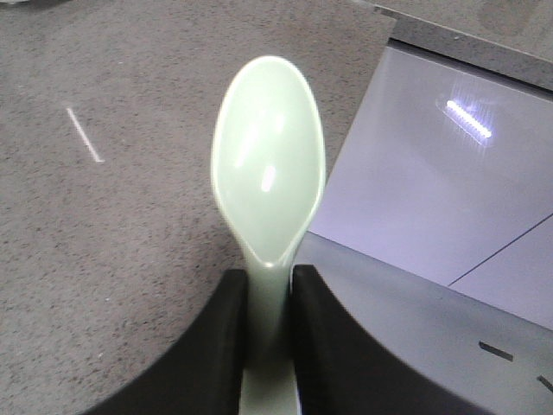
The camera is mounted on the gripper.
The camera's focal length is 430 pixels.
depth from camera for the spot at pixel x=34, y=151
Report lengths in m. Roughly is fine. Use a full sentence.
The spot at pixel x=34, y=151 appears at a camera distance of 0.41m.
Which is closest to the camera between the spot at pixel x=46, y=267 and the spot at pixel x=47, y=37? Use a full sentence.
Of the two, the spot at pixel x=46, y=267 and the spot at pixel x=47, y=37, the one nearest the camera is the spot at pixel x=46, y=267.
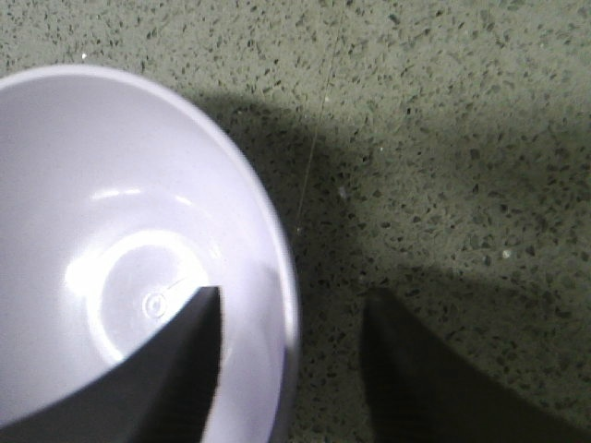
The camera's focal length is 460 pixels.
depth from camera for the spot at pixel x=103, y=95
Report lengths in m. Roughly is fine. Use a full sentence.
The spot at pixel x=103, y=95 appears at a camera distance of 0.12m.
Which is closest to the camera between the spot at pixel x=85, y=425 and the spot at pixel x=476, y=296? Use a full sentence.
Of the two, the spot at pixel x=85, y=425 and the spot at pixel x=476, y=296, the one nearest the camera is the spot at pixel x=85, y=425.
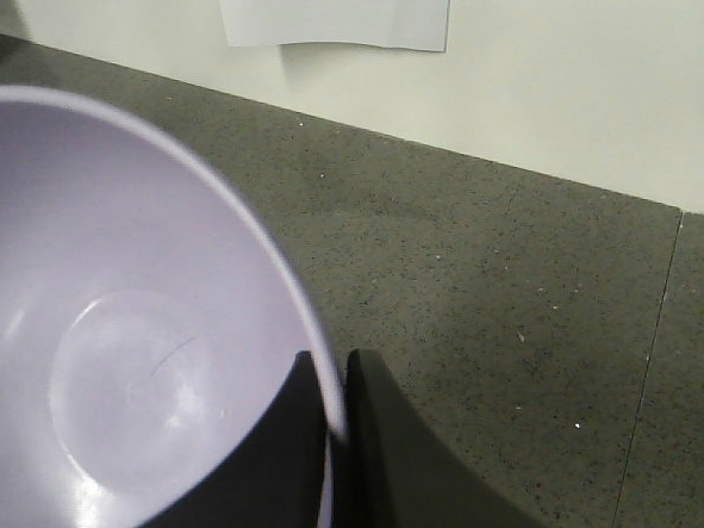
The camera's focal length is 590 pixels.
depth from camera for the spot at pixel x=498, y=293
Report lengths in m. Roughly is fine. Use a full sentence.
The spot at pixel x=498, y=293 appears at a camera distance of 0.50m.
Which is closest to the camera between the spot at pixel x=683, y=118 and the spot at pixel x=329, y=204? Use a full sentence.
Of the two, the spot at pixel x=683, y=118 and the spot at pixel x=329, y=204, the one nearest the camera is the spot at pixel x=683, y=118.
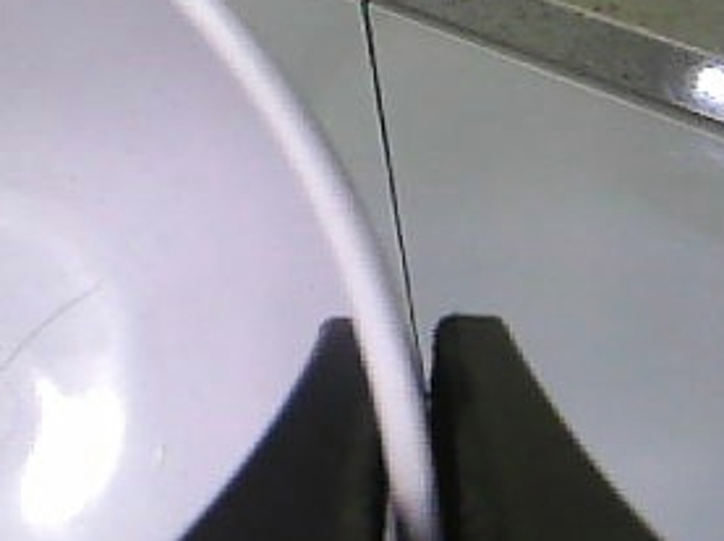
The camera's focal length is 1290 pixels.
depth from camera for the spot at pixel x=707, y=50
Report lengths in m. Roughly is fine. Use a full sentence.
The spot at pixel x=707, y=50 appears at a camera distance of 0.53m.
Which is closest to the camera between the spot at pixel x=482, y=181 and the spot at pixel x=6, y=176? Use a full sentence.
Of the two, the spot at pixel x=482, y=181 and the spot at pixel x=6, y=176, the one nearest the camera is the spot at pixel x=6, y=176.
